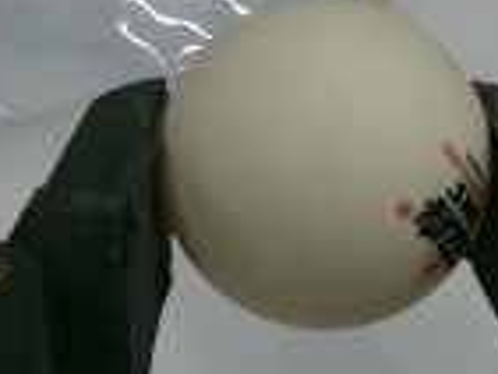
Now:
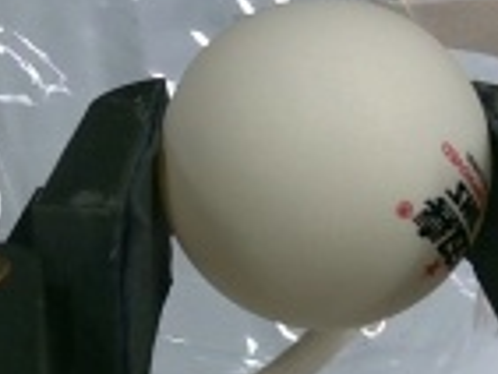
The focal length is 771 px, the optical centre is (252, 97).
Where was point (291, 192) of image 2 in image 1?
moved
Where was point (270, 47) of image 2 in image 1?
moved
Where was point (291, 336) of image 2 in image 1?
[140, 54]
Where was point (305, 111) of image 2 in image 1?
moved
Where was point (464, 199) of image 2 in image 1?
on the gripper
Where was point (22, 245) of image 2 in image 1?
on the gripper
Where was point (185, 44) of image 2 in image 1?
out of view
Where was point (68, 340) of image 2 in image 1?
on the gripper
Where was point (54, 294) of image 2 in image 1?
on the gripper
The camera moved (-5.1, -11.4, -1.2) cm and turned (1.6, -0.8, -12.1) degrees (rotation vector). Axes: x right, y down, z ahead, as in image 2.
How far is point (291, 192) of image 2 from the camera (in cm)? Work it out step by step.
Match in image 1: it moved, so can't triangulate
Estimated depth ≈ 7.9 cm
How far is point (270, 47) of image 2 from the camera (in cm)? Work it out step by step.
Match in image 1: it moved, so can't triangulate
Estimated depth ≈ 8.7 cm
